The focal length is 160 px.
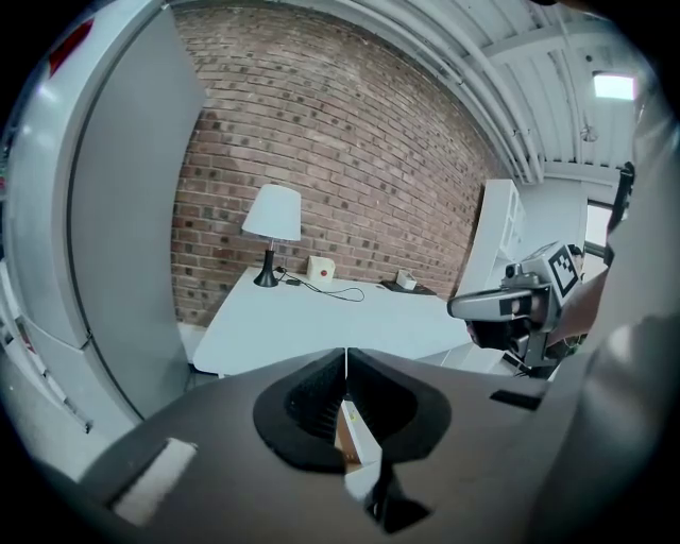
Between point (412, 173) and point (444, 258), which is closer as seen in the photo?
point (412, 173)

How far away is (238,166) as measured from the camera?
569 mm

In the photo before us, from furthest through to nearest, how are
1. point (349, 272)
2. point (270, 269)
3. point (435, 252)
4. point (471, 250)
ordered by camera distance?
1. point (471, 250)
2. point (435, 252)
3. point (349, 272)
4. point (270, 269)

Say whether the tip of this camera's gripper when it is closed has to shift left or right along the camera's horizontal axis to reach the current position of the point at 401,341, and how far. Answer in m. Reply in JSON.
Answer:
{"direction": "right", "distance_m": 0.163}

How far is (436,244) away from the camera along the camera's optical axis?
3.815ft

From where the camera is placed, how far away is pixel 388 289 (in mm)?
955

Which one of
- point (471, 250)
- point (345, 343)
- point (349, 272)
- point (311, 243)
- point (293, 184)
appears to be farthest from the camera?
point (471, 250)

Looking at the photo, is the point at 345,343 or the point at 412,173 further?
the point at 412,173

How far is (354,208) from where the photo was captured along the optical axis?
83.7 cm

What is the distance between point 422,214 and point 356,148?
0.62 m

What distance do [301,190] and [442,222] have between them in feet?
3.50

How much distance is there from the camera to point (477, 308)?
0.15 metres

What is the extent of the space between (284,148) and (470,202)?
1.57m

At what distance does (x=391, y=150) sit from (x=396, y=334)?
0.98 metres

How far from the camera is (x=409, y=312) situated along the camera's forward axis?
67.9 cm

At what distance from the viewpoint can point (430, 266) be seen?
1.21 m

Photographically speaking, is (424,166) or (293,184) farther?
(424,166)

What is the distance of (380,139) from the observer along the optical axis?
0.76 meters

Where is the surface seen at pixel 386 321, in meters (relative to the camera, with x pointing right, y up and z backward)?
(0.152, -0.183, -0.552)

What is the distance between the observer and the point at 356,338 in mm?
415

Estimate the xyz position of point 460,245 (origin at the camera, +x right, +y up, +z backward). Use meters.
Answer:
(1.096, 0.234, -1.305)

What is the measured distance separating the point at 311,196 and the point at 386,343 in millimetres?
712

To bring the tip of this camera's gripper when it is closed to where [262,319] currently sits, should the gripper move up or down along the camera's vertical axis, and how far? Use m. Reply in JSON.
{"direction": "down", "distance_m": 0.074}

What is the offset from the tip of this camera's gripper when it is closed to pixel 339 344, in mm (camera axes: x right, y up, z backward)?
(-19, -129, -263)

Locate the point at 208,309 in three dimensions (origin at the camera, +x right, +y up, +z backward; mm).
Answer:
(-716, -207, -689)

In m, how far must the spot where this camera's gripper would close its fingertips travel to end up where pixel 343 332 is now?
0.34

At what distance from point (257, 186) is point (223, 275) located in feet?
1.51
